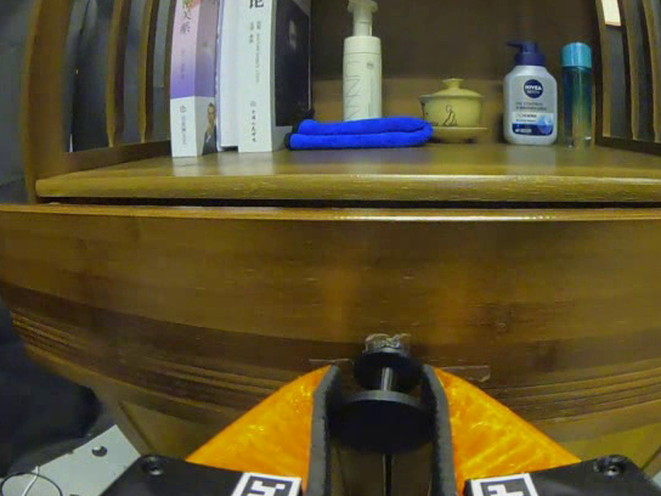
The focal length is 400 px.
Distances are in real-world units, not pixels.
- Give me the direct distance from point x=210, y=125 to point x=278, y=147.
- A straight line from point x=210, y=125 to point x=278, y=147 would be 0.075 meters long.
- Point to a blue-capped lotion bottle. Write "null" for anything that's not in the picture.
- x=530, y=97
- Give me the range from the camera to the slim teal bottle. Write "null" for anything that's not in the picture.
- Relative to the camera, the slim teal bottle sits at a depth of 0.342 meters.
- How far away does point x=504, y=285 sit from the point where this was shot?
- The depth of point x=504, y=285 is 0.151 meters.
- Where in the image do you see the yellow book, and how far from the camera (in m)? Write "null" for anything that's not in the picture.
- null
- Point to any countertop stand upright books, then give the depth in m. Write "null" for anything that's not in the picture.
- x=241, y=61, 0.326 meters
